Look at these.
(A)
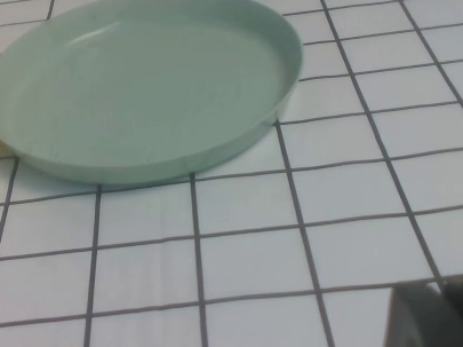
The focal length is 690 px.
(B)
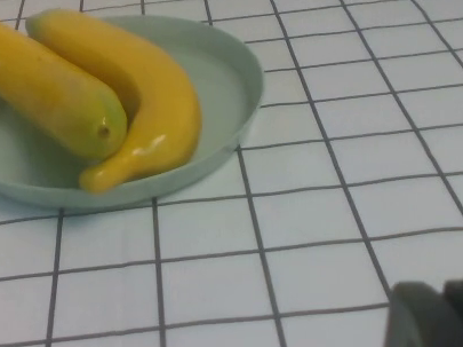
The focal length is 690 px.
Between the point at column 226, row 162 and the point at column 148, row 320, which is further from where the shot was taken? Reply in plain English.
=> I think the point at column 226, row 162.
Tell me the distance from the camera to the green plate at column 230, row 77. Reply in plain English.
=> The depth is 405 mm.
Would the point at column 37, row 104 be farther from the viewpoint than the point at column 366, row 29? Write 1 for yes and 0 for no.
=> 0
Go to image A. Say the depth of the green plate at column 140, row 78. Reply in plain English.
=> 396 mm, roughly.
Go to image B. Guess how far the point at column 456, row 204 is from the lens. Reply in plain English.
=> I'd say 323 mm.
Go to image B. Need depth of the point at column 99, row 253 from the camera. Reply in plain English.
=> Roughly 307 mm.
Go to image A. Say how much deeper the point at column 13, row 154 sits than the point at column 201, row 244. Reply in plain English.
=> The point at column 13, row 154 is farther by 58 mm.
